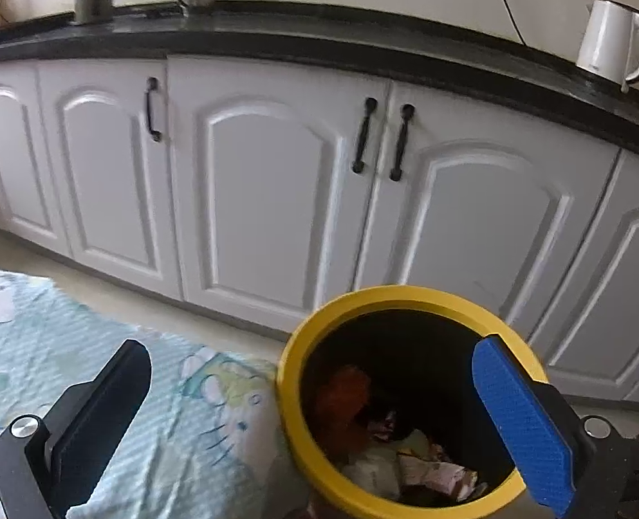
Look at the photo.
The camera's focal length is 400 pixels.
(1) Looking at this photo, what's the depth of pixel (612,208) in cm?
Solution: 54.0 centimetres.
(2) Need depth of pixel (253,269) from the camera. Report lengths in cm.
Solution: 82.9 centimetres.
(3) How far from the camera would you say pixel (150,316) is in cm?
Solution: 100.9 centimetres.
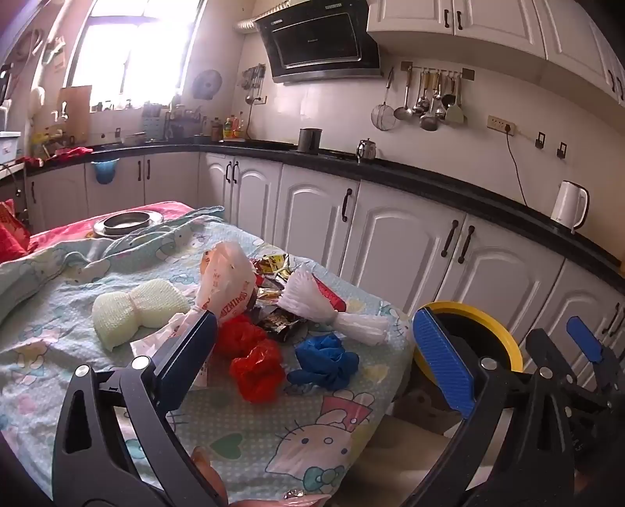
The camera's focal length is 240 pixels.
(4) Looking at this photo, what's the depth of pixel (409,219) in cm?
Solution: 76.0 centimetres.
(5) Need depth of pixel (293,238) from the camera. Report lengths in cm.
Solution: 110.7 centimetres.
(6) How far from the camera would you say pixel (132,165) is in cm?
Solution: 111.2 centimetres.
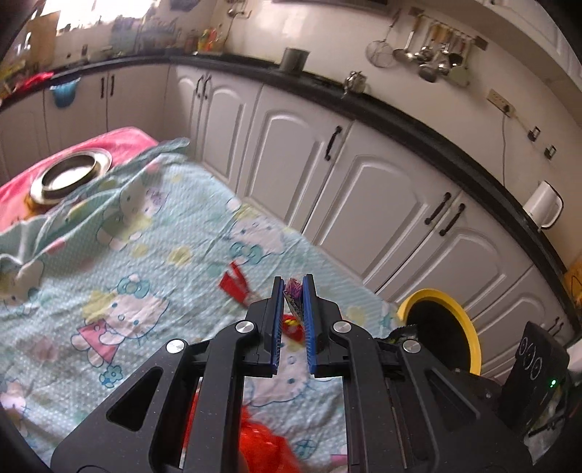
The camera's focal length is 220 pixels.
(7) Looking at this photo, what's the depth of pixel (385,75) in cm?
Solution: 89.4 centimetres.
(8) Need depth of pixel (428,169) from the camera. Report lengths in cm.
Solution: 54.6 centimetres.
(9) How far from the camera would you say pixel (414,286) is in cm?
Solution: 72.2 centimetres.
